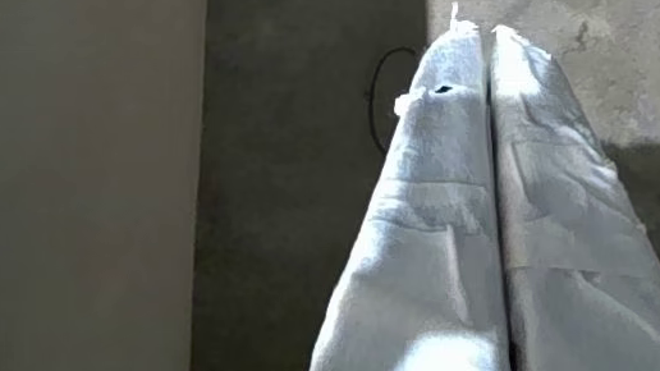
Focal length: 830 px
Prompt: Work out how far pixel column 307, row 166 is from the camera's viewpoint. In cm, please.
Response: 59.4 centimetres

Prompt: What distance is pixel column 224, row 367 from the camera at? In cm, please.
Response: 61.3 centimetres

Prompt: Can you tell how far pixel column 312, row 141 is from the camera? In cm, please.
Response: 59.1 centimetres

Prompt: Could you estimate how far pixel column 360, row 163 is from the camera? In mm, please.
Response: 590 millimetres

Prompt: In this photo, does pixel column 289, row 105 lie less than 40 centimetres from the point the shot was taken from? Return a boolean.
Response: false

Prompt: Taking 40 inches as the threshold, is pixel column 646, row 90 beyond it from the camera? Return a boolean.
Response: false

